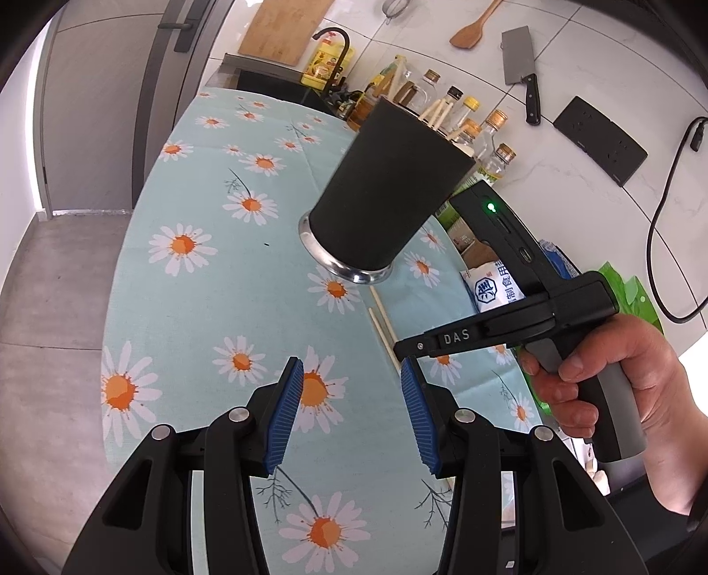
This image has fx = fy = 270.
Seen from the camera, the sink at pixel (275, 84) lies at a depth of 79.1 cm.
The depth at the black utensil holder at pixel (390, 189) is 21.2 cm.
Ranking the daisy tablecloth at pixel (199, 288) and the spot at pixel (221, 91) by depth, the farther comes out as the spot at pixel (221, 91).
The camera sees the spot at pixel (385, 323) at a depth of 26.6 cm.
The distance from the camera to the spot at pixel (439, 101) is 23.3 cm.
Measured from the camera, the spot at pixel (476, 298) is 37.7 cm away.
The distance from the camera to the spot at pixel (502, 356) comes out to 34.3 cm.
As the crow flies, the spot at pixel (502, 356) to the sink at pixel (275, 84) is 113.8 cm.
